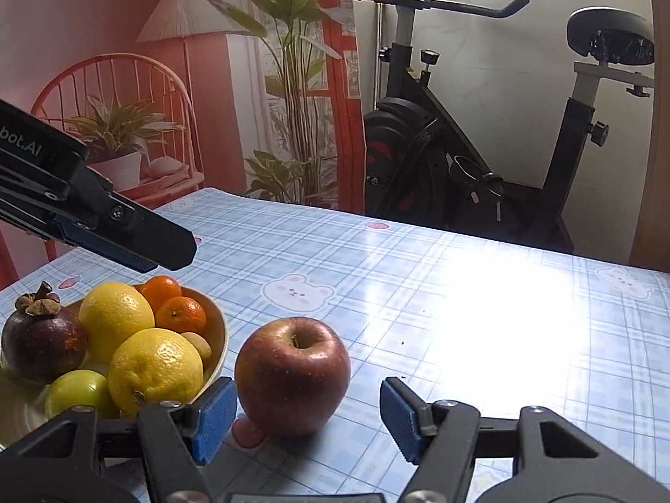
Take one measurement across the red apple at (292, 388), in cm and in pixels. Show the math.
Actual span ≈ 6.5 cm
Edge pixels: (291, 317), (294, 436)
Span in pixels = √((294 − 291)² + (436 − 317)²) = 119 px
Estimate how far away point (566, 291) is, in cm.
35.6
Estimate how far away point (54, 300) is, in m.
0.221
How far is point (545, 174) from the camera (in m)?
1.133
